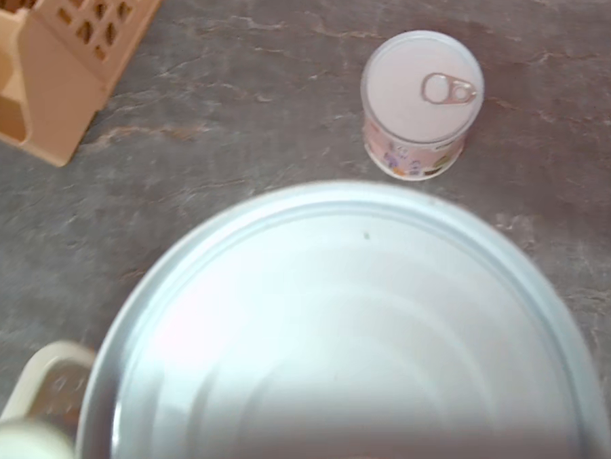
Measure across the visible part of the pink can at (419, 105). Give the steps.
Physical span ≈ 7.2 cm
Opposite edges: (361, 81), (470, 126)
Span in the image = √((470 − 361)² + (126 − 81)²) = 118 px
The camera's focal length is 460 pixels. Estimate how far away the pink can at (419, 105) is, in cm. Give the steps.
Distance from the camera = focal length × physical span ÷ span in the image = 460 × 7.2 ÷ 118 = 28.1 cm
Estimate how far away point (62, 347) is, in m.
0.233
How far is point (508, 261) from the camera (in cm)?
6.3
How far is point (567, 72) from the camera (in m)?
0.348
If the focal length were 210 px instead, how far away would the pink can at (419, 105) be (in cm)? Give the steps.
Distance from the camera = focal length × physical span ÷ span in the image = 210 × 7.2 ÷ 118 = 12.8 cm
